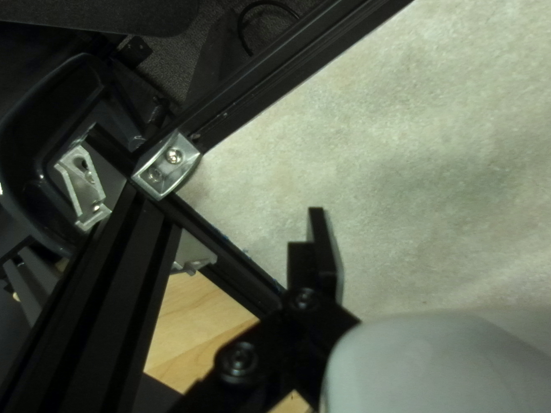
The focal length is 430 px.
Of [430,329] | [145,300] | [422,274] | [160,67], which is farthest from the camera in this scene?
[160,67]

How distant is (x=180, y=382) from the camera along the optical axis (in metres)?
0.368

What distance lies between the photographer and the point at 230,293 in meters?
0.269

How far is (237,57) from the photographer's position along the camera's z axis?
1.084 metres

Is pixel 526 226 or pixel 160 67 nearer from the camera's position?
pixel 526 226

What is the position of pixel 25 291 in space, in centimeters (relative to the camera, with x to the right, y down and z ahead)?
(-12.5, 4.3, 21.2)

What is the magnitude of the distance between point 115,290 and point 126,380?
3.6cm

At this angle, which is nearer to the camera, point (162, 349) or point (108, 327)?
point (108, 327)

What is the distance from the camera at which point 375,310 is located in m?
0.313

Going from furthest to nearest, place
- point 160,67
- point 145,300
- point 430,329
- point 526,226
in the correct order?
point 160,67 → point 526,226 → point 145,300 → point 430,329

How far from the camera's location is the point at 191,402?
3.49 inches

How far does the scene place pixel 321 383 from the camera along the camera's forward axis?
0.363ft

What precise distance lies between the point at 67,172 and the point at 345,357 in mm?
178

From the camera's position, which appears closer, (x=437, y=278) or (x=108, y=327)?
(x=108, y=327)

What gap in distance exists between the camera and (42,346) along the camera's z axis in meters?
0.139

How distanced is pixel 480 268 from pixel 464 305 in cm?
3.8

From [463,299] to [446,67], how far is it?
0.176 m

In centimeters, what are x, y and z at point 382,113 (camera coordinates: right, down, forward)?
(5.5, -4.7, 21.9)

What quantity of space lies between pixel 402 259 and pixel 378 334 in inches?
8.48

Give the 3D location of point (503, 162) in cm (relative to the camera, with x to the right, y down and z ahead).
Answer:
(12.6, -2.4, 23.8)

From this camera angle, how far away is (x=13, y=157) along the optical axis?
0.720 ft

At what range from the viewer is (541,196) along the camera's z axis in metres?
0.253

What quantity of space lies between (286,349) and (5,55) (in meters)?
0.856
